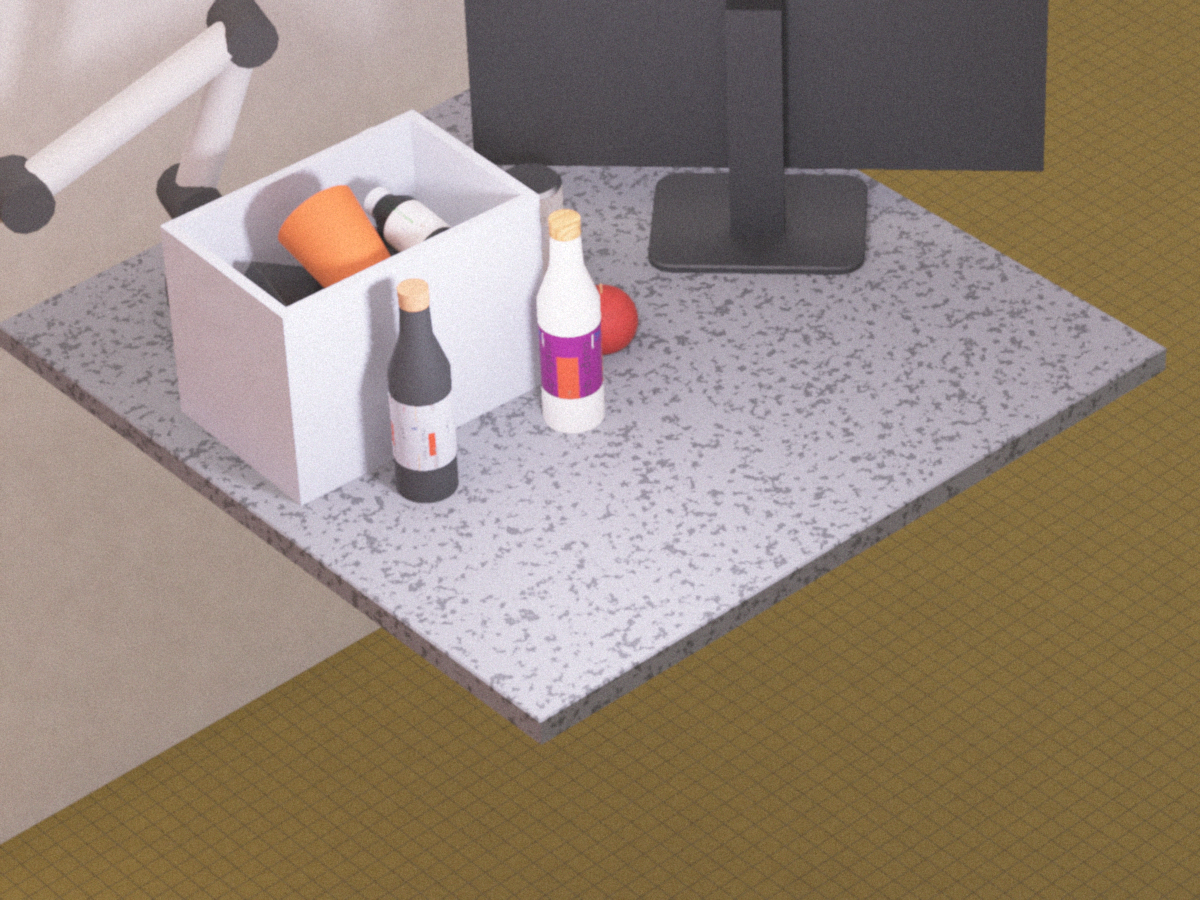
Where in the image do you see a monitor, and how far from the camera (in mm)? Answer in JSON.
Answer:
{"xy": [759, 109], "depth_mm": 4526}

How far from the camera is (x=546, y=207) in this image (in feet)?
14.772

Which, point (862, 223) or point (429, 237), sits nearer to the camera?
point (429, 237)

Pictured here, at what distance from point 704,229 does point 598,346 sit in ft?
1.095

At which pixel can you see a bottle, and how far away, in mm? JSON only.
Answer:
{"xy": [421, 402], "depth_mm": 4231}

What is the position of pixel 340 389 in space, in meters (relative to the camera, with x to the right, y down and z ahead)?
(-0.244, -0.057, 4.269)

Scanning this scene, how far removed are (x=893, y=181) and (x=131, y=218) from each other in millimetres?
1620

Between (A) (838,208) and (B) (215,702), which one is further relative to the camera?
(B) (215,702)

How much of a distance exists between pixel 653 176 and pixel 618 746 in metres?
0.899

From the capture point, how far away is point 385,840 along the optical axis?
5.249 metres

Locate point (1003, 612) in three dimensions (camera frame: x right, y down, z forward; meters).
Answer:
(0.493, 0.198, 5.536)

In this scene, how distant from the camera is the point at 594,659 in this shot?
411.4 centimetres

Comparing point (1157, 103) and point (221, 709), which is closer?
point (221, 709)

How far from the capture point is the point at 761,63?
4.492 m

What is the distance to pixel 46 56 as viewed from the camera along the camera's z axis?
476.5cm

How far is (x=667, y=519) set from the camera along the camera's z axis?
427.2 centimetres

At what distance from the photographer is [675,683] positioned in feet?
17.888

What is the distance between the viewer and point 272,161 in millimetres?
5064

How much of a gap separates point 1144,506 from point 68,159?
6.088 ft
